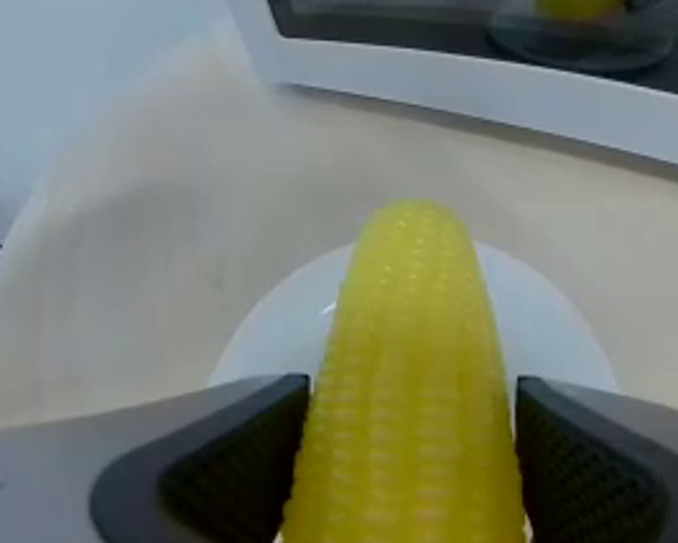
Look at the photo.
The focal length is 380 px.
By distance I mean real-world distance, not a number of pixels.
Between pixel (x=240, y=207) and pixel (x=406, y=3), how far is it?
15.2 cm
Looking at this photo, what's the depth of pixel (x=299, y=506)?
8.2 cm
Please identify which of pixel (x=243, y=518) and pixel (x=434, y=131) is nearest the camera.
pixel (x=243, y=518)
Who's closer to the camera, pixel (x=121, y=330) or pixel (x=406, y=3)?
pixel (x=406, y=3)
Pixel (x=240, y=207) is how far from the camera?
23.6 cm
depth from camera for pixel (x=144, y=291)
22.4 cm
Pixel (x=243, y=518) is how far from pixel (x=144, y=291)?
17.7 cm
